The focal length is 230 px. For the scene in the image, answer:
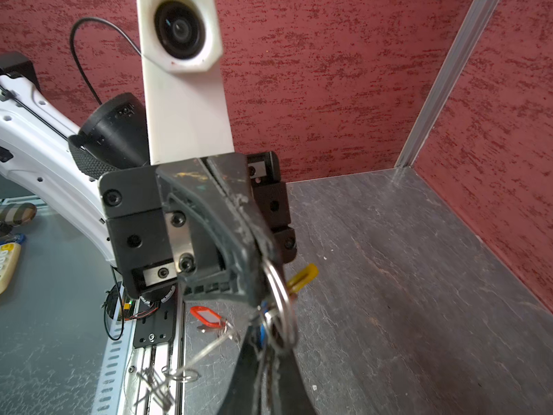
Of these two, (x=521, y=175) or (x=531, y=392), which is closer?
(x=531, y=392)

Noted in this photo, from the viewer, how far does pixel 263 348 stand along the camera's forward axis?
7.6 cm

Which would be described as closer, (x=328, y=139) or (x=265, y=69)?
(x=265, y=69)

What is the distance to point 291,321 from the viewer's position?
0.06 m

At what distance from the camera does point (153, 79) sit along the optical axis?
0.10 metres

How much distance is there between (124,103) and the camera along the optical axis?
0.17 m

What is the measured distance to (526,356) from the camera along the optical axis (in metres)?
0.45

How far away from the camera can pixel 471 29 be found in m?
0.56

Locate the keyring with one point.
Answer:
(282, 298)

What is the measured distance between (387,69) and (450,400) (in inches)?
25.43

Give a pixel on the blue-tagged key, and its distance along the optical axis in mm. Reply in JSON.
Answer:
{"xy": [263, 325], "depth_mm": 69}

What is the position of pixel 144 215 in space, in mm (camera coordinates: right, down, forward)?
(-65, 4, 111)

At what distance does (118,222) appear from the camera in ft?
0.35

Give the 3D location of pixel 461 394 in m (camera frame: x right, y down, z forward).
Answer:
(0.295, 0.281, 0.405)

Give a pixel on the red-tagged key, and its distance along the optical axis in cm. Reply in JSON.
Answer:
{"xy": [208, 319], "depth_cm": 44.6}

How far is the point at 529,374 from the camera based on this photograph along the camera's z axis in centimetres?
43.1

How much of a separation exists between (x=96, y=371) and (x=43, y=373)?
8.9 centimetres

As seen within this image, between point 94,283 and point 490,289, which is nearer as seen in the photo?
point 94,283

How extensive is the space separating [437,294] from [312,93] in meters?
0.51

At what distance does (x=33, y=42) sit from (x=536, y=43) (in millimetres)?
955
